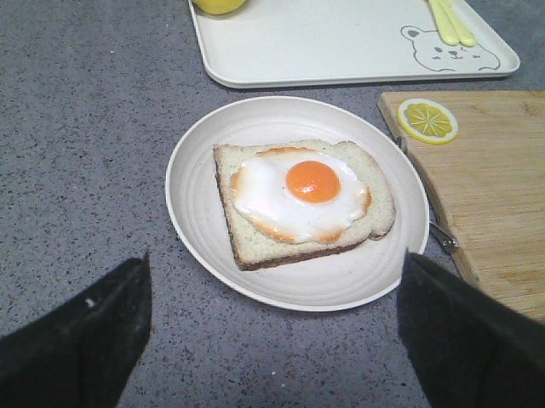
With the gripper opened to 0.29m, will the bread fit between the fingers? (yes/no)

Yes

If I'm looking through this camera, how far away is the round white plate? No need to be exact.

0.30m

Looking at this photo, what's the depth of the bread? No need to be exact.

0.28m

At what distance from the camera does the tray at (271, 42) appear? No need to be exact.

0.48m

